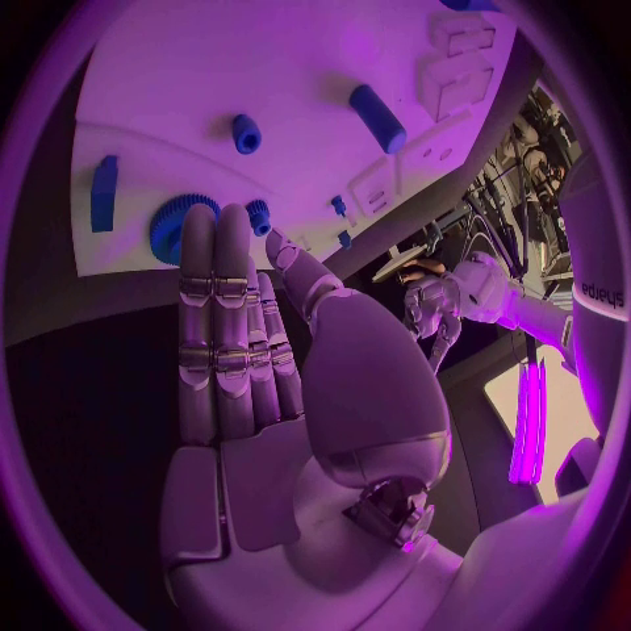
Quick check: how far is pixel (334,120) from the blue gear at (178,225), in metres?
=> 0.123 m.
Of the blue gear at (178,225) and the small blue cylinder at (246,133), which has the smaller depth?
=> The small blue cylinder.
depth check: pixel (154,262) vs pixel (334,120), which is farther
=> Pixel (154,262).
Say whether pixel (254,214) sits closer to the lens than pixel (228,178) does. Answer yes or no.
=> No.
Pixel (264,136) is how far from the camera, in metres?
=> 0.084 m.
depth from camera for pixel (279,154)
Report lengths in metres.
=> 0.104 m.
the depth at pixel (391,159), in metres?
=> 0.155 m.
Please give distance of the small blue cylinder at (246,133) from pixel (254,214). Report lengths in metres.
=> 0.079 m.
